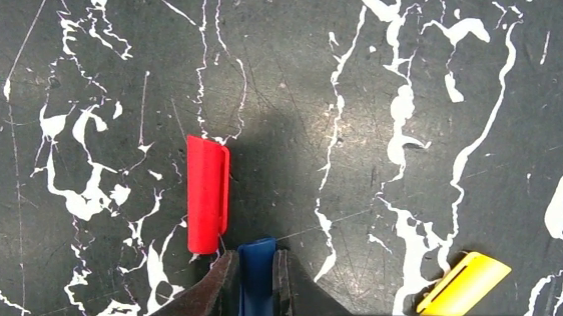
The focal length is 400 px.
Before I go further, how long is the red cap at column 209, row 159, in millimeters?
40 mm
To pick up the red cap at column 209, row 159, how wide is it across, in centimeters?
1.4 cm
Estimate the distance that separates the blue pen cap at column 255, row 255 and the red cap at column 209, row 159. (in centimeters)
3.9 cm
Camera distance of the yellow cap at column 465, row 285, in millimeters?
149 mm
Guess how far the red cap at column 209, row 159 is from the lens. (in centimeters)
13.4 cm
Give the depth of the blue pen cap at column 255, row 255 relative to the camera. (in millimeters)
145 mm
